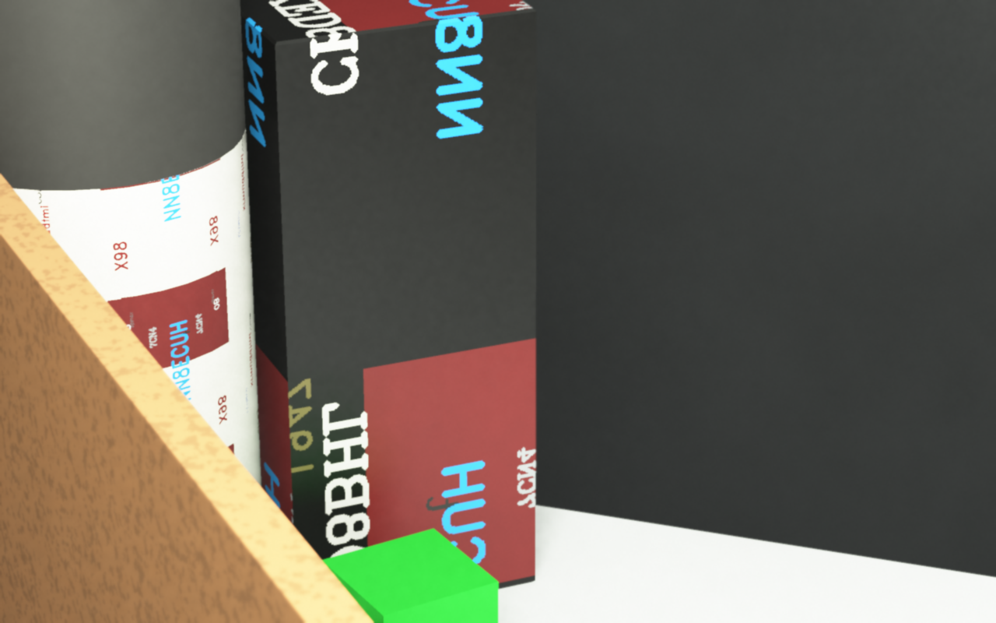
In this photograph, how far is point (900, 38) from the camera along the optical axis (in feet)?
3.490

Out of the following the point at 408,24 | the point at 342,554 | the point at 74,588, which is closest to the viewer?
the point at 74,588

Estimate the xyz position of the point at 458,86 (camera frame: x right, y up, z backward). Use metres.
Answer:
(-0.011, 0.062, -0.758)

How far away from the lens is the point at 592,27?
110.5 cm

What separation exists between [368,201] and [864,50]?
0.365 m

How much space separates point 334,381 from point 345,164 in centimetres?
6.5

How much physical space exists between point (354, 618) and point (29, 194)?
1.160ft

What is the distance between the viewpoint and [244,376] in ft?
2.502

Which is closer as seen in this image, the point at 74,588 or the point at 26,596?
the point at 74,588

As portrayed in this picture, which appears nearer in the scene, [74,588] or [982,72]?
[74,588]

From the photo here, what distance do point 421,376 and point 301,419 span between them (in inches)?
1.47

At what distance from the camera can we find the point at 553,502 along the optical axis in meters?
1.197

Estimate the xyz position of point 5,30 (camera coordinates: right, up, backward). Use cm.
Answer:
(-12.4, 7.1, -69.1)

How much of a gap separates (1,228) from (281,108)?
0.774 ft

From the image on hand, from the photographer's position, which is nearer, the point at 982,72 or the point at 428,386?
the point at 428,386

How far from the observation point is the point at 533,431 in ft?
2.661

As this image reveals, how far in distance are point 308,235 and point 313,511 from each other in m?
0.086

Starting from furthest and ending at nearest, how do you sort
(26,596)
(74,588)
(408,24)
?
(408,24)
(26,596)
(74,588)

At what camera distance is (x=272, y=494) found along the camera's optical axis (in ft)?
2.643

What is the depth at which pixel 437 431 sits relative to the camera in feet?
2.617

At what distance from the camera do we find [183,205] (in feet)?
2.365

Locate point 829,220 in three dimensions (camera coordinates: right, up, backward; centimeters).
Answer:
(13.4, 3.7, -110.3)

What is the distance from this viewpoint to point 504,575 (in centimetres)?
82.6
